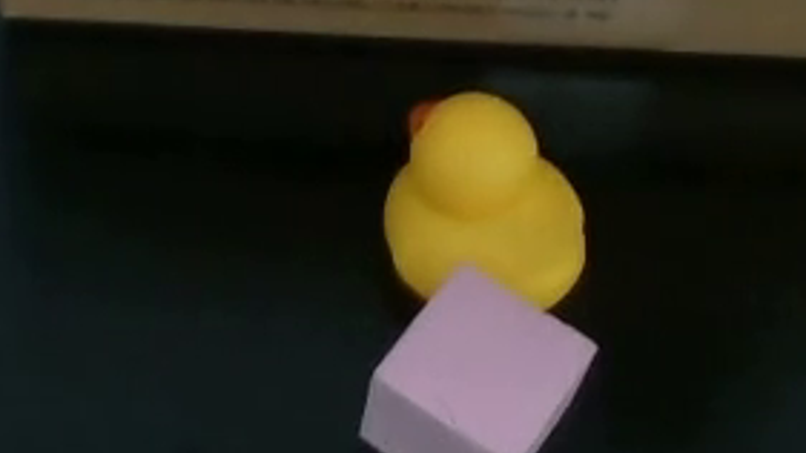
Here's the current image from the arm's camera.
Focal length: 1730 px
### Would you say the duck at [480, 202] is narrower than 0.1 m?
Yep.

### To move the pink block at [474, 388] onto the spot where the duck at [480, 202] is, which way and how far in camera left/right, up/down and forward/back? In m, please.
0.004 m to the right, then 0.042 m up, then 0.028 m forward.

